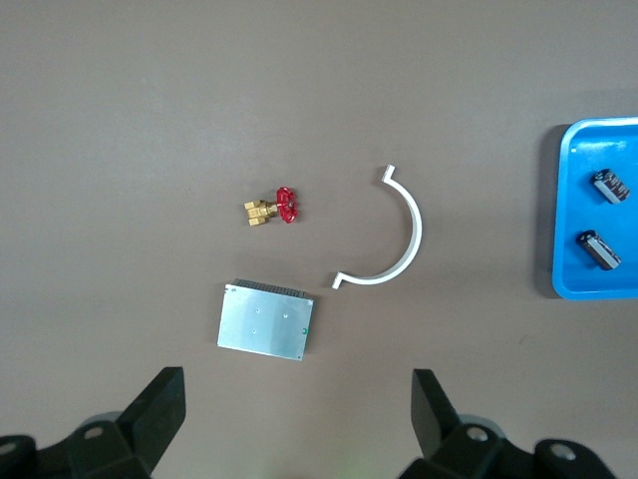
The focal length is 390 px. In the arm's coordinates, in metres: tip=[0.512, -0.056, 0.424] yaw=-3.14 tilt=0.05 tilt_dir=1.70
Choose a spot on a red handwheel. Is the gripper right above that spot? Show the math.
Red handwheel: at (286, 204)
Where the gripper would land: (314, 246)
Gap right in the image ≈ -0.036 m
Gap up in the image ≈ 0.066 m
Image right, in the arm's axes = (cos(yaw), sin(yaw)) = (cos(-3.14), sin(-3.14)) = (-1.000, -0.002)
Image up, in the arm's axes = (-sin(yaw), cos(yaw)) = (0.002, -1.000)
Move = gap right × image right + gap up × image up = -0.036 × (-1.000, -0.002) + 0.066 × (0.002, -1.000) = (0.036, -0.066) m
Target = tip + move = (0.512, -0.056) + (0.036, -0.066) = (0.548, -0.122) m
Length of the move = √(0.036² + (-0.066)²) = 0.075 m
Lined up (within 0.02 m)? 0.075 ≥ 0.02, so no
